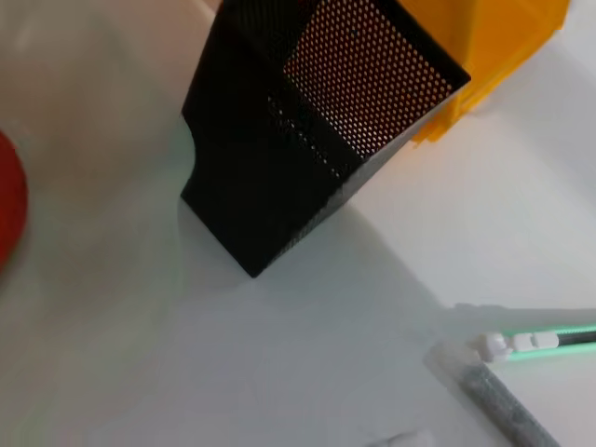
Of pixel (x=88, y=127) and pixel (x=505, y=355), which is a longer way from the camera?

pixel (x=505, y=355)

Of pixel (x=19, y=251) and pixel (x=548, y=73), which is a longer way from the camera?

pixel (x=548, y=73)

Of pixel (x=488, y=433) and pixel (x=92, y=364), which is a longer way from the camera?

pixel (x=488, y=433)

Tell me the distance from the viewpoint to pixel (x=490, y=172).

about 37 cm

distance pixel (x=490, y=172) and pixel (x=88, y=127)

about 25 cm

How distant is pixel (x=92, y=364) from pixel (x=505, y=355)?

about 20 cm

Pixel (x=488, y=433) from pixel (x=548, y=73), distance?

about 29 cm

